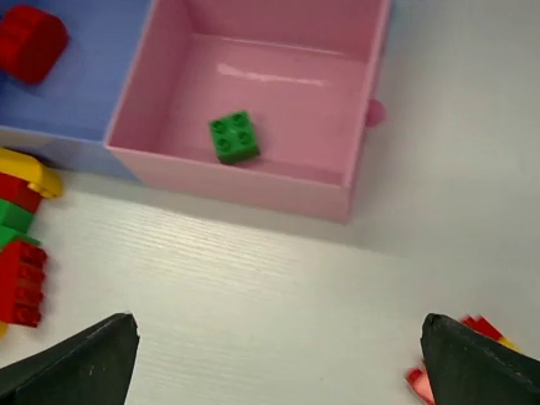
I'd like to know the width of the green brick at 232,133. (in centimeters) 3.1 cm.
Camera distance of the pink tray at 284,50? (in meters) 0.405 m.
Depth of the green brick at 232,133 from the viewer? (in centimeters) 36.8 cm.
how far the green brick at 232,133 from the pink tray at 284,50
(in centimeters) 9.6 cm.
